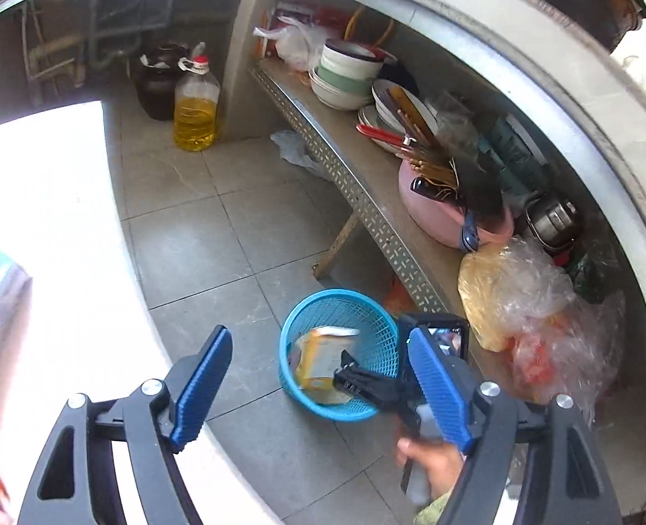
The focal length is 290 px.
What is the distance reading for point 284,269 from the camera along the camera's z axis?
79.3 centimetres

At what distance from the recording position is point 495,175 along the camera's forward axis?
55.7 cm

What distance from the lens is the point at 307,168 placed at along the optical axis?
101.1 centimetres

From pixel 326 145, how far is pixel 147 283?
549 millimetres

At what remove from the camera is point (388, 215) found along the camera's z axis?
0.499m

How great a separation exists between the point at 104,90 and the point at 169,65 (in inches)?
22.76

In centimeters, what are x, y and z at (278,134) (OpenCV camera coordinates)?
(-17.7, -51.3, 105.1)

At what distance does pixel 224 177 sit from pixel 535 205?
3.071ft

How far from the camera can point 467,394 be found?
0.073m

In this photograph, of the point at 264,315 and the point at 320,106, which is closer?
the point at 320,106

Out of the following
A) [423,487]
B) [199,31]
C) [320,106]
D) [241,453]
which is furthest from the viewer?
[199,31]

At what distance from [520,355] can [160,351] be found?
478 mm

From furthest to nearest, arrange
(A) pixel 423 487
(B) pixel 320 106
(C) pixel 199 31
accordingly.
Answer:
1. (C) pixel 199 31
2. (B) pixel 320 106
3. (A) pixel 423 487

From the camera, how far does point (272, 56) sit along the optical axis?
0.712 m

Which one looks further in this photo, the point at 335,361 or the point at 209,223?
the point at 209,223

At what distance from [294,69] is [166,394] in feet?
2.868

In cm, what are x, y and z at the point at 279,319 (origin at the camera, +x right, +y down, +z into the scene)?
(-11.2, 14.6, 71.5)

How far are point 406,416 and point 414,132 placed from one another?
0.461 metres

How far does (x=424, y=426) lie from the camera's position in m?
0.208

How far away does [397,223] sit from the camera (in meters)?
0.497

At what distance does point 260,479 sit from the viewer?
0.492 metres

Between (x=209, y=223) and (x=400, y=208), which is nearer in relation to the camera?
(x=400, y=208)

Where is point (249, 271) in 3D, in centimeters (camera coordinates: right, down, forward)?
(-19.8, 2.4, 75.4)
